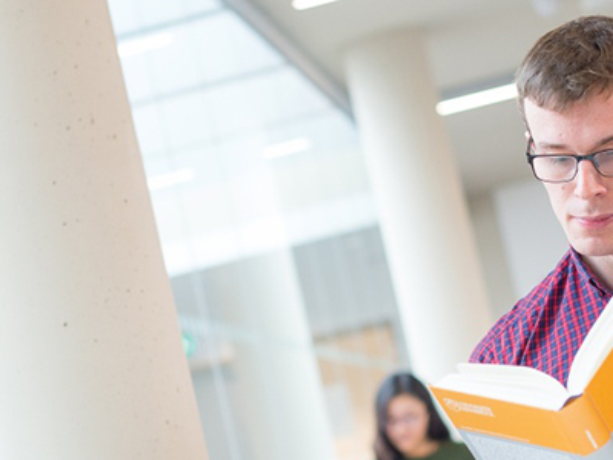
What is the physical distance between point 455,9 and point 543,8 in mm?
547

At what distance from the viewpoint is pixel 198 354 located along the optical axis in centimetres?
486

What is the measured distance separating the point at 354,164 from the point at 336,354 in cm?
244

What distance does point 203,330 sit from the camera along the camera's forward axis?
493 cm

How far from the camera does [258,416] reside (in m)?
5.32

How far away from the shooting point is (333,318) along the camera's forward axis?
807cm

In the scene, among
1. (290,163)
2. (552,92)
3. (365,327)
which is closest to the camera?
(552,92)

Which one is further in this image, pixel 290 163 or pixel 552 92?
pixel 290 163

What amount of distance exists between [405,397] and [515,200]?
1067 centimetres

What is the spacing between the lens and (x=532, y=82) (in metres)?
1.65

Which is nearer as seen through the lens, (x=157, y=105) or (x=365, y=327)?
(x=157, y=105)

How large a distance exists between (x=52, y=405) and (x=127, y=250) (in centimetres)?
31

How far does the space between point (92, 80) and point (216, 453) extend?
2.37 m

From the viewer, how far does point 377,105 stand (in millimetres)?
7934

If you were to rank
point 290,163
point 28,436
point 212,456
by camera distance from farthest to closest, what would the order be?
point 290,163 → point 212,456 → point 28,436

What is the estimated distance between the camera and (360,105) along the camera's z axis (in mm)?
8042

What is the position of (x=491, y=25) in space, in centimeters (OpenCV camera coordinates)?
(109, -121, 831)

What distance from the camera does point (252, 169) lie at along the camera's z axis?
6.23 m

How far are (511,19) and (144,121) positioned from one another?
3966mm

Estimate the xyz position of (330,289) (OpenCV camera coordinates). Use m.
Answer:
(0.14, 0.34, 8.11)

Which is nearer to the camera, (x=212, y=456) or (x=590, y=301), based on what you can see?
(x=590, y=301)

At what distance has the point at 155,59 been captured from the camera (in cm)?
525

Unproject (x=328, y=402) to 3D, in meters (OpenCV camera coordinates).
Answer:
(0.11, 0.86, 7.00)
